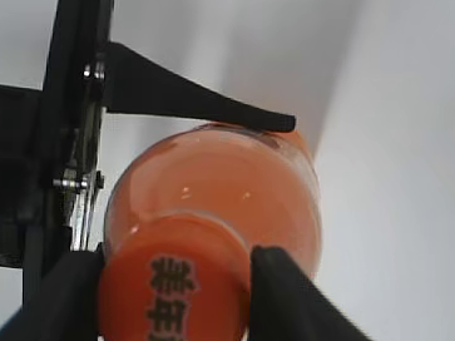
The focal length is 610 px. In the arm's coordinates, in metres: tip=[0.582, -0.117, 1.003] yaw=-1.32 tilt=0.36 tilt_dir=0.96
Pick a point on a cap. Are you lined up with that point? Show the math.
Cap: at (169, 316)
Going straight down, the gripper lands at: (176, 297)
Error right in the image ≈ 0.000 m
Error up in the image ≈ -0.001 m
Image right, in the arm's axes = (cos(yaw), sin(yaw)) = (cos(-1.32), sin(-1.32)) = (0.248, -0.969)
Image up, in the arm's axes = (-sin(yaw), cos(yaw)) = (0.969, 0.248)
Move = error right × image right + error up × image up = 0.000 × (0.248, -0.969) + (-0.001) × (0.969, 0.248) = (-0.001, 0.000) m
New position = tip + move = (0.582, -0.117) + (-0.001, 0.000) = (0.581, -0.117) m
Distance to move = √((-0.001)² + 0.000²) = 0.001 m
Lined up (within 0.02 m)? 0.001 < 0.02, so yes
